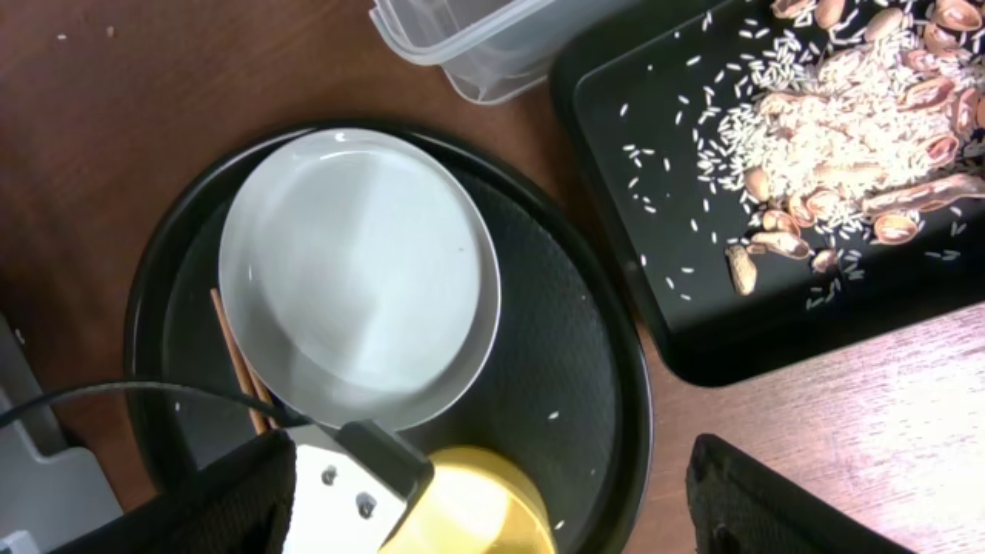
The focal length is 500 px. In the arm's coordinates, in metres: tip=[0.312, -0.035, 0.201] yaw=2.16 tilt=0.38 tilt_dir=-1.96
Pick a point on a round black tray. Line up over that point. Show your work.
Round black tray: pixel (551, 408)
Where the gripper would land: (565, 295)
Offset right in the picture ≈ -0.007 m
Offset up in the picture ≈ -0.070 m
Picture right, in the arm's axes = (cos(yaw), sin(yaw)) = (cos(2.16), sin(2.16)) = (-0.556, 0.831)
Picture up, in the arm's axes = (-sin(yaw), cos(yaw)) = (-0.831, -0.556)
Move = offset right · picture right + offset up · picture up = -0.007 · (-0.556, 0.831) + (-0.070) · (-0.831, -0.556) = (0.062, 0.033) m
Target = tip + move = (0.312, -0.035) + (0.062, 0.033) = (0.374, -0.002) m
Length of the move = √(0.062² + 0.033²) = 0.070 m
Lined up to begin with (within 0.02 m)? 0.070 ≥ 0.02, so no
